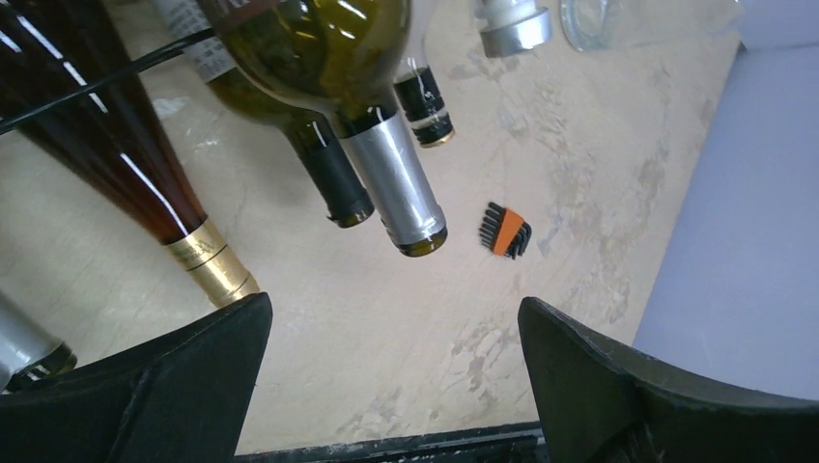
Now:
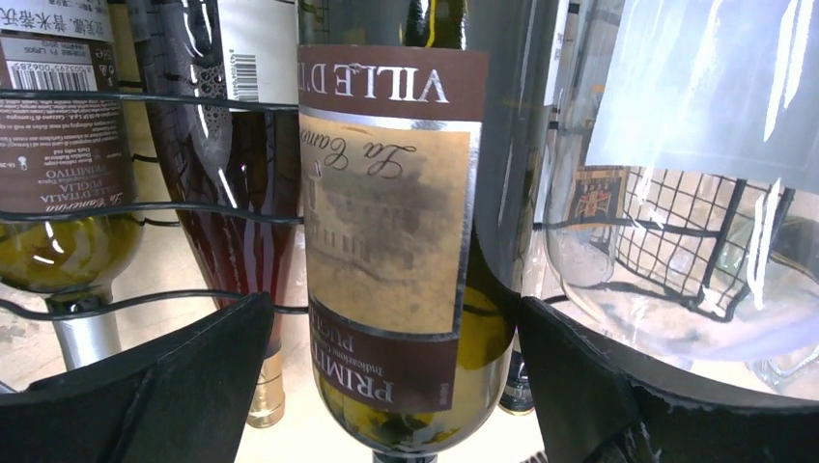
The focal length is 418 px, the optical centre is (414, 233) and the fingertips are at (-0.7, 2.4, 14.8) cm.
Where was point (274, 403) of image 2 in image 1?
[239, 277]
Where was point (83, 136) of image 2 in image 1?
out of view
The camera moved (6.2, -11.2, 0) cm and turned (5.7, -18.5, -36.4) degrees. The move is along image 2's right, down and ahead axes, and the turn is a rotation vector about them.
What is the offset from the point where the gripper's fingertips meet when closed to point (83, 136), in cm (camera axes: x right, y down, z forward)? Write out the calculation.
Match in image 1: out of view, so can't triangulate
Depth by eye ≈ 19.0 cm
Right of the camera ≈ -15.3 cm
Down from the camera ≈ -4.5 cm
From the fingertips = (right, down, depth) - fingertips = (-15.3, -4.5, 19.0) - (-0.7, 2.4, 14.8) = (-14.6, -6.9, 4.2) cm
Between the fingers? no
